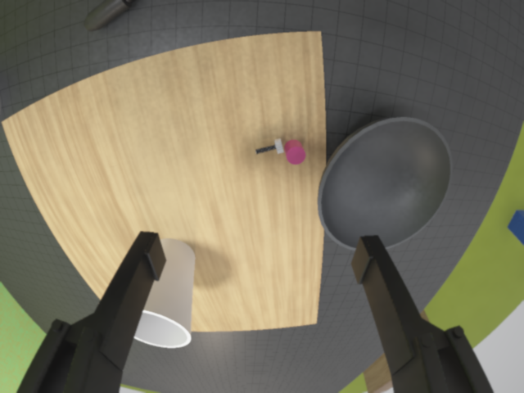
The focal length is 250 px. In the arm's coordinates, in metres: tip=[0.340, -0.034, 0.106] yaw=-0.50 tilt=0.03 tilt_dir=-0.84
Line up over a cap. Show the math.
Cap: pixel (294, 151)
Spot straight below the gripper: (256, 153)
Offset right in the image ≈ 0.029 m
Offset up in the image ≈ 0.009 m
Image right, in the arm's axes = (cos(yaw), sin(yaw)) = (cos(-0.50), sin(-0.50)) = (0.878, -0.479)
Image up, in the arm's axes = (-sin(yaw), cos(yaw)) = (0.479, 0.878)
Move = offset right * image right + offset up * image up = 0.029 * (0.878, -0.479) + 0.009 * (0.479, 0.878) = (0.030, -0.006) m
New position = tip + move = (0.340, -0.034) + (0.030, -0.006) = (0.370, -0.040) m
Length of the move = sqrt(0.030^2 + (-0.006)^2) = 0.031 m
Lined up already (within 0.02 m)? 0.031 >= 0.02, so no
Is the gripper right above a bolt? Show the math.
Bolt: pixel (272, 147)
Spot straight below the gripper: (256, 153)
Offset right in the image ≈ 0.013 m
Offset up in the image ≈ 0.008 m
Image right, in the arm's axes = (cos(yaw), sin(yaw)) = (cos(-0.50), sin(-0.50)) = (0.878, -0.479)
Image up, in the arm's axes = (-sin(yaw), cos(yaw)) = (0.479, 0.878)
Move = offset right * image right + offset up * image up = 0.013 * (0.878, -0.479) + 0.008 * (0.479, 0.878) = (0.015, 0.001) m
New position = tip + move = (0.340, -0.034) + (0.015, 0.001) = (0.355, -0.033) m
Length of the move = sqrt(0.015^2 + 0.001^2) = 0.015 m
Lined up (within 0.02 m)? 0.015 < 0.02, so yes
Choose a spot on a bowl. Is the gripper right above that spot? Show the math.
Bowl: pixel (385, 182)
Spot straight below the gripper: (256, 153)
Offset right in the image ≈ 0.125 m
Offset up in the image ≈ -0.024 m
Image right, in the arm's axes = (cos(yaw), sin(yaw)) = (cos(-0.50), sin(-0.50)) = (0.878, -0.479)
Image up, in the arm's axes = (-sin(yaw), cos(yaw)) = (0.479, 0.878)
Move = offset right * image right + offset up * image up = 0.125 * (0.878, -0.479) + (-0.024) * (0.479, 0.878) = (0.098, -0.081) m
New position = tip + move = (0.340, -0.034) + (0.098, -0.081) = (0.438, -0.115) m
Length of the move = sqrt(0.098^2 + (-0.081)^2) = 0.127 m
Lined up (within 0.02 m)? 0.127 >= 0.02, so no
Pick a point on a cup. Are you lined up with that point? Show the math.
Cup: pixel (170, 300)
Spot straight below the gripper: (256, 153)
Offset right in the image ≈ -0.072 m
Offset up in the image ≈ -0.095 m
Image right, in the arm's axes = (cos(yaw), sin(yaw)) = (cos(-0.50), sin(-0.50)) = (0.878, -0.479)
Image up, in the arm's axes = (-sin(yaw), cos(yaw)) = (0.479, 0.878)
Move = offset right * image right + offset up * image up = -0.072 * (0.878, -0.479) + (-0.095) * (0.479, 0.878) = (-0.109, -0.049) m
New position = tip + move = (0.340, -0.034) + (-0.109, -0.049) = (0.231, -0.083) m
Length of the move = sqrt((-0.109)^2 + (-0.049)^2) = 0.120 m
Lined up (within 0.02 m)? 0.120 >= 0.02, so no
